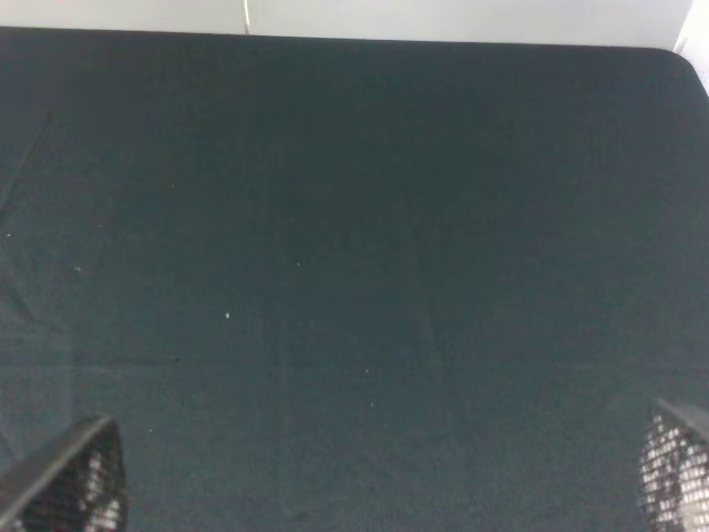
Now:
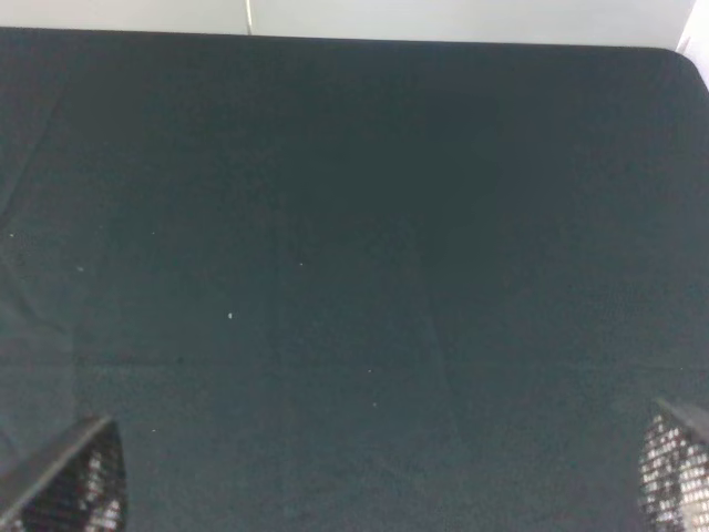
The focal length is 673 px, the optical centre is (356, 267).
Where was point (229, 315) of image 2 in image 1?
[227, 315]
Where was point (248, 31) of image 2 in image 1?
[246, 31]
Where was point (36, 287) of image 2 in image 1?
[32, 287]
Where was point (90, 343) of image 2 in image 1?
[87, 342]
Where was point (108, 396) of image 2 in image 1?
[104, 396]
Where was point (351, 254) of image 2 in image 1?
[349, 254]
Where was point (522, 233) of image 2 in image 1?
[520, 233]
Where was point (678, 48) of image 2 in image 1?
[675, 48]
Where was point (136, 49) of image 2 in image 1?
[134, 49]
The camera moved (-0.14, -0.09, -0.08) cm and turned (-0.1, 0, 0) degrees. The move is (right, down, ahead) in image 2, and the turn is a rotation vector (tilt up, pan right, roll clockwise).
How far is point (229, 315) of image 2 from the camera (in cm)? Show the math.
Match in image 1: (227, 315)
Lens distortion: small
With the camera's turn undone = (227, 315) rotated by (0.1, 0, 0) degrees = (227, 314)
Disparity in x = 227 - 229 = -2 px, too small to triangulate
Estimated depth ≈ 44.6 cm
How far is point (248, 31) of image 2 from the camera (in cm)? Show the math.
Match in image 1: (246, 31)
Lens distortion: small
With the camera's turn undone = (246, 31) rotated by (0.1, 0, 0) degrees = (246, 30)
Disparity in x = 246 - 248 = -2 px, too small to triangulate
Estimated depth ≈ 64.5 cm
